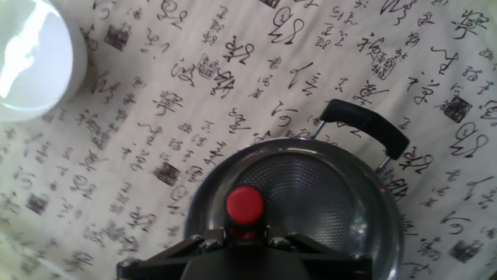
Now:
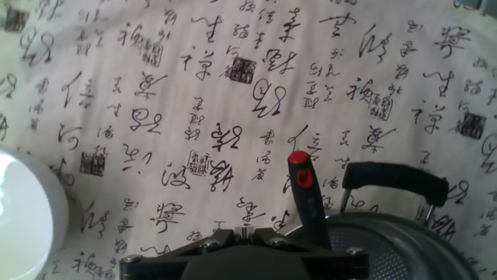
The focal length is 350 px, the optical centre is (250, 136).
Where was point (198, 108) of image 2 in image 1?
[221, 17]
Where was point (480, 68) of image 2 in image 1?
[484, 58]
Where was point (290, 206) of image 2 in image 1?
[273, 129]
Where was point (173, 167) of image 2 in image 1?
[184, 63]
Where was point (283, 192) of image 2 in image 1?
[272, 115]
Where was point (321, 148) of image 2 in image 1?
[316, 87]
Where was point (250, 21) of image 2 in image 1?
out of view
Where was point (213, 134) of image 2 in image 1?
[228, 45]
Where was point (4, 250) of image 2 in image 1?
[24, 86]
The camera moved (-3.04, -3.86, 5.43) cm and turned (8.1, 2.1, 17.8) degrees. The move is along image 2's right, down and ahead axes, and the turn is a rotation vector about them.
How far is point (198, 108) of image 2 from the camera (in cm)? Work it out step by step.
In image 1: (221, 17)
Lens distortion: small
Without the rotation = (221, 17) rotated by (-8.1, -2.1, -17.8) degrees = (183, 85)
Shift in y = 85 - 108 = -23 px
Pixels from centre = 85 - 136 = -51 px
Depth = (focal length * move down - pixels from centre * move ahead) / shift = (350 * (-3.86) - (-51) * 5.43) / (-23) = (-1351 - (-276.93)) / (-23) = -1074.07 / (-23) = 46.7 cm
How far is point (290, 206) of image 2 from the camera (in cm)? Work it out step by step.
In image 1: (273, 129)
Lens distortion: small
Without the rotation = (273, 129) rotated by (-8.1, -2.1, -17.8) degrees = (265, 173)
Shift in y = 173 - 206 = -33 px
Pixels from centre = 173 - 136 = 37 px
Depth = (focal length * move down - pixels from centre * move ahead) / shift = (350 * (-3.86) - 37 * 5.43) / (-33) = (-1351 - 200.91) / (-33) = -1551.91 / (-33) = 47.0 cm
